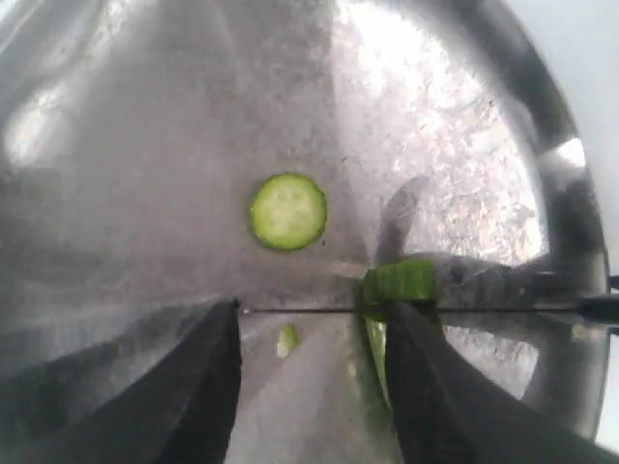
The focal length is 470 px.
(1) From where this photo was taken, how far away is the surface at column 16, row 21?
[1] 200 mm
[2] 125 mm
Solution: 2
(2) How much larger is the depth of the surface at column 327, row 24 than that of the surface at column 180, row 296?
[1] 37 mm
[2] 57 mm
Solution: 1
(3) I'd like the distance from the camera to the surface at column 194, row 450.
[1] 22 mm
[2] 78 mm
[3] 41 mm
Solution: 2
(4) Range to the surface at column 146, row 412?
[1] 293 mm
[2] 72 mm
[3] 145 mm
[4] 35 mm
Solution: 2
(5) How far are the surface at column 321, row 342 and the surface at column 180, row 296 from each other?
[1] 48 mm
[2] 29 mm
Solution: 1
